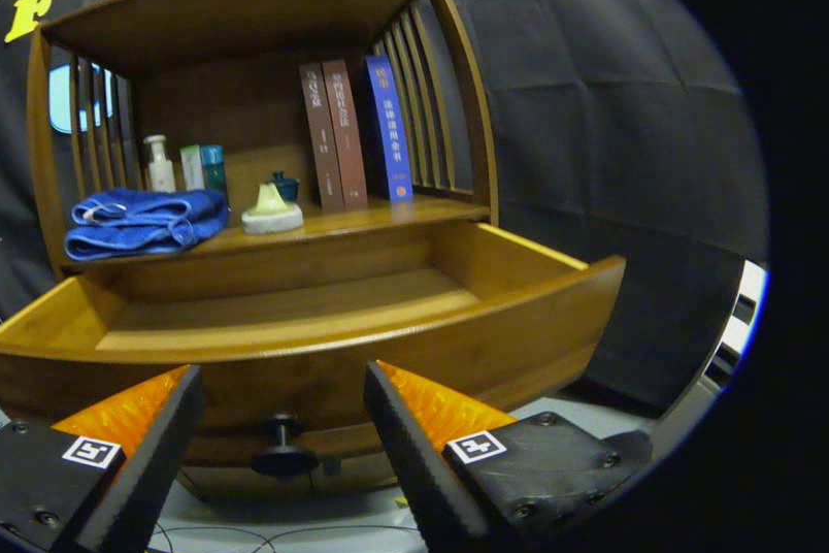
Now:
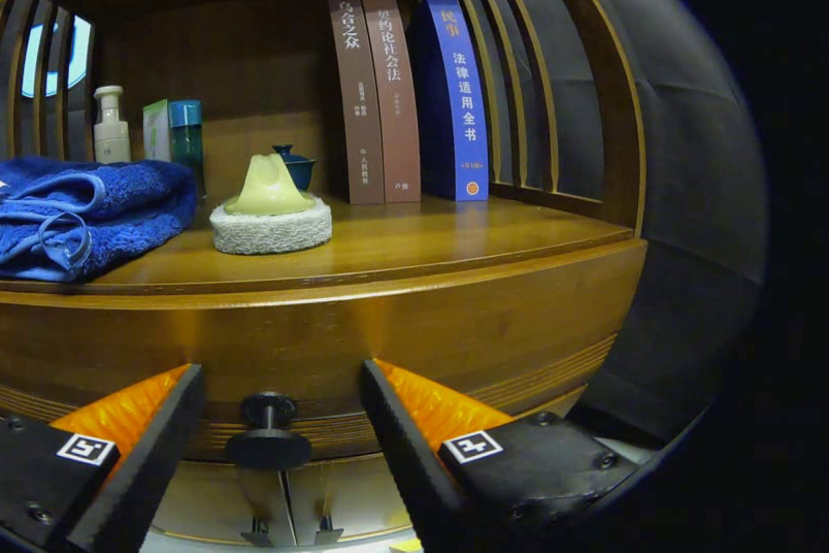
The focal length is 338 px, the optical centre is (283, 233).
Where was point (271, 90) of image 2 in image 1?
[266, 129]
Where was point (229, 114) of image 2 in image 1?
[237, 149]
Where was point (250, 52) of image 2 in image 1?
[248, 101]
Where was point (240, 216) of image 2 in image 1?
[256, 216]
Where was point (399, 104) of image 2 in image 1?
[348, 142]
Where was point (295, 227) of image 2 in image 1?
[283, 220]
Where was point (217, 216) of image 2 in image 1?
[244, 217]
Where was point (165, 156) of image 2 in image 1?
[201, 183]
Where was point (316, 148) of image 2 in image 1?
[300, 169]
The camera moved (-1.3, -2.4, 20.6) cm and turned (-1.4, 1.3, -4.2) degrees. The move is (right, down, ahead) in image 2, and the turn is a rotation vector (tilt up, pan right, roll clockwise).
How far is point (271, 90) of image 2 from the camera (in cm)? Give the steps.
Match in image 1: (266, 129)
Lens distortion: too large to triangulate
Depth ≈ 45.4 cm
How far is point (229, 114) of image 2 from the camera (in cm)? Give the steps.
Match in image 1: (237, 149)
Lens distortion: too large to triangulate
Depth ≈ 46.2 cm
